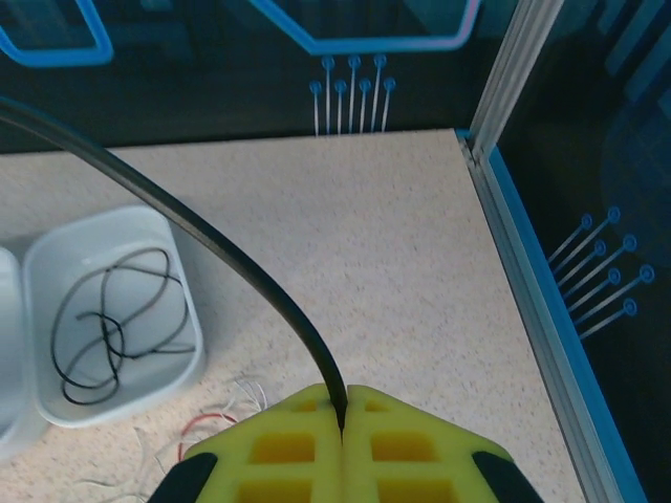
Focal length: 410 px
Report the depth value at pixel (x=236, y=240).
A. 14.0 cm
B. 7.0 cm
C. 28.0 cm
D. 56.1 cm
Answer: D
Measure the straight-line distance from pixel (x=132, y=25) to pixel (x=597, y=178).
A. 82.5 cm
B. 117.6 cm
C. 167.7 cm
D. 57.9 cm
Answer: D
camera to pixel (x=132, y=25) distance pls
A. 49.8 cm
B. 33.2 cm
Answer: A
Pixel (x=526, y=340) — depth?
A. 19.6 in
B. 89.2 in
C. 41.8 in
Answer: A
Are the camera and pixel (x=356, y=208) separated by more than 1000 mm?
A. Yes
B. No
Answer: B
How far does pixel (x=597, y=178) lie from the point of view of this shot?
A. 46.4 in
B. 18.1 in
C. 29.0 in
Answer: B
